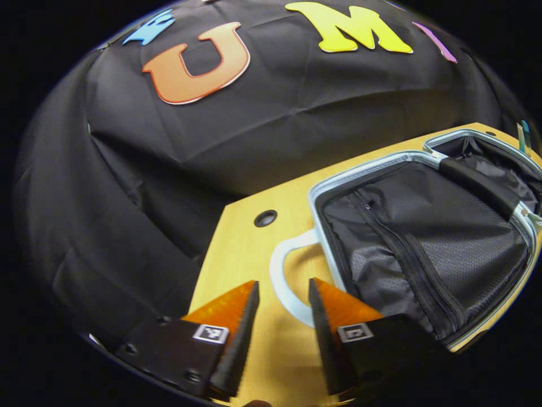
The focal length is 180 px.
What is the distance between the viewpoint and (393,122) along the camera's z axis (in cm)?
34.0

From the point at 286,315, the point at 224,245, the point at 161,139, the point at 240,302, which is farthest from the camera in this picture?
the point at 161,139

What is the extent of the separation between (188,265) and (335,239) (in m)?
0.426

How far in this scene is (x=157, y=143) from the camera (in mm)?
364

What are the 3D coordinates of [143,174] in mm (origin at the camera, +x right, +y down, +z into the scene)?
(-346, -88, 386)

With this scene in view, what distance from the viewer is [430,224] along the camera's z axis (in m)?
0.137

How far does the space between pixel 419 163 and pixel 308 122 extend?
25.7cm

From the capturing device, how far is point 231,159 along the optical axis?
16.07 inches

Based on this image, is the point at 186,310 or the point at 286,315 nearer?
the point at 286,315

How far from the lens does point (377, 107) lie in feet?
1.061

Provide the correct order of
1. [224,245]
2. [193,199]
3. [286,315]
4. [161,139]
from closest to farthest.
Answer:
[286,315], [224,245], [161,139], [193,199]

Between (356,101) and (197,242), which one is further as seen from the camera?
(197,242)

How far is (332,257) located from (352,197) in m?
0.117

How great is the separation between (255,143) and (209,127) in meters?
0.122

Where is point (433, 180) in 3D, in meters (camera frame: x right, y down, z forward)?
(0.232, -0.039, 0.177)

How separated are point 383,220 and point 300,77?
37.8 cm

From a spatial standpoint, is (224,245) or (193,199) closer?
(224,245)

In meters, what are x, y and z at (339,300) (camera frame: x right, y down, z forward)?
(0.043, 0.073, 0.095)

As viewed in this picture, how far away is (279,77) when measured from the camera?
1.016 feet

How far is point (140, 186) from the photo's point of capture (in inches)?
15.23

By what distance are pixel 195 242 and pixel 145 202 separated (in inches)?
7.70

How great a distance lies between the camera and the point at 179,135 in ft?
1.215

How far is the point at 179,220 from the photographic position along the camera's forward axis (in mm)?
454
